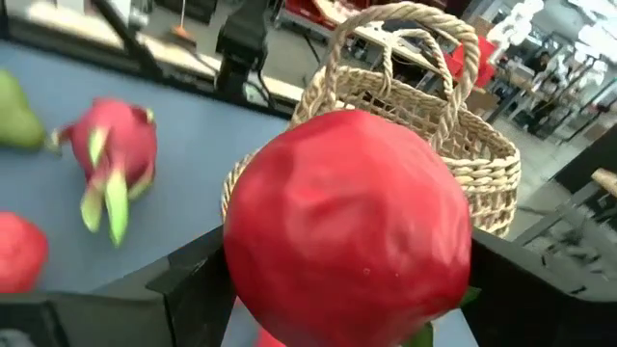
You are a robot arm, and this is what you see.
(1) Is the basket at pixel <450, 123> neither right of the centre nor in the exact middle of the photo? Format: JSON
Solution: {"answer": "no"}
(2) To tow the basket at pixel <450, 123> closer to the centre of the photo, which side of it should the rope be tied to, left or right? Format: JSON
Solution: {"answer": "left"}
